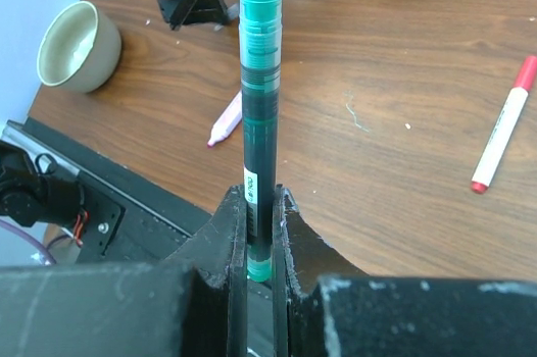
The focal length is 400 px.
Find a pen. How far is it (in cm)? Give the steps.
Position in the image: (516, 100)
Endpoints: (476, 192), (534, 56)
Apparent size = √((534 - 476)² + (192 - 56)²) = 148 px
True size ≈ 12.5 cm
Distance from the camera = focal length · true size / apparent size = 400 · 12.5 / 148 = 33.8 cm
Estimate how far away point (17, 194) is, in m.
0.468
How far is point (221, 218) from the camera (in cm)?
10.9
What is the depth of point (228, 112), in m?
0.477
